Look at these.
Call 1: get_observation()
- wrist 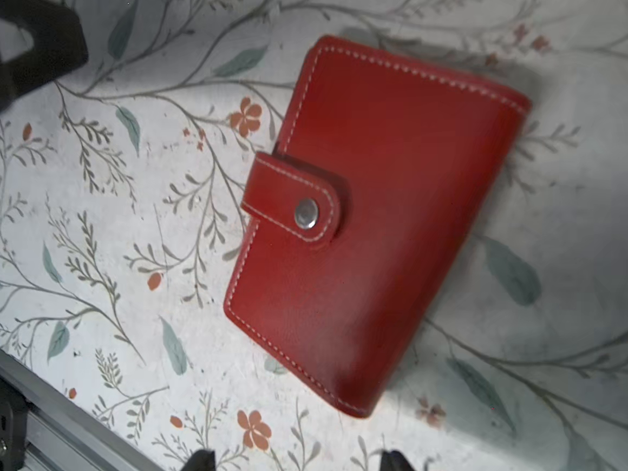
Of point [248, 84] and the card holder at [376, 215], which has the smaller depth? The card holder at [376, 215] sits closer.
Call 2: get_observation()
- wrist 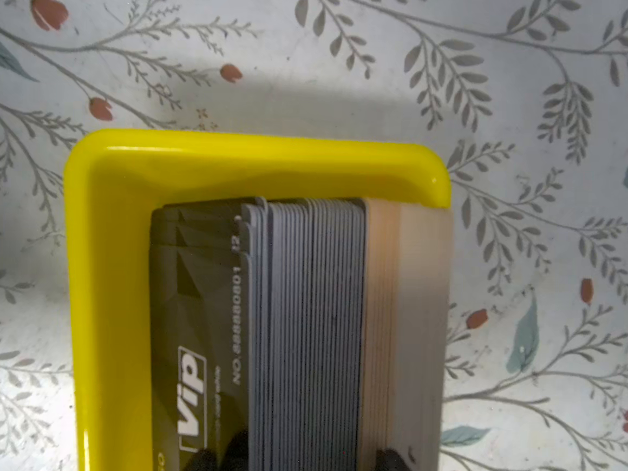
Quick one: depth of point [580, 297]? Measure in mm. 154 mm.
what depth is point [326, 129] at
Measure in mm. It's roughly 134 mm from the lens.
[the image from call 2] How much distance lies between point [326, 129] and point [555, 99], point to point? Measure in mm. It comes to 92 mm.
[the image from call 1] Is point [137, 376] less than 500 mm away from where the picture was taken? Yes
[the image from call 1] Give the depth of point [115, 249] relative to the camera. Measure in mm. Looks like 195 mm.
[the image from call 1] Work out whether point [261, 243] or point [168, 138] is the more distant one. It's point [168, 138].
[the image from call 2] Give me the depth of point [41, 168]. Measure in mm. Roughly 117 mm from the viewpoint.
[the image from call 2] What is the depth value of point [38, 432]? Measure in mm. Estimated at 118 mm.
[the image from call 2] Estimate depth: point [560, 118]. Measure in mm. 150 mm or so.
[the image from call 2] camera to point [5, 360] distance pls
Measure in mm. Roughly 116 mm from the viewpoint.
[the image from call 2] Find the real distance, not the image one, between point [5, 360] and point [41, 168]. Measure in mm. About 62 mm apart.
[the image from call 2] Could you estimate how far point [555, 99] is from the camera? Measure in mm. The camera is 149 mm from point [555, 99].
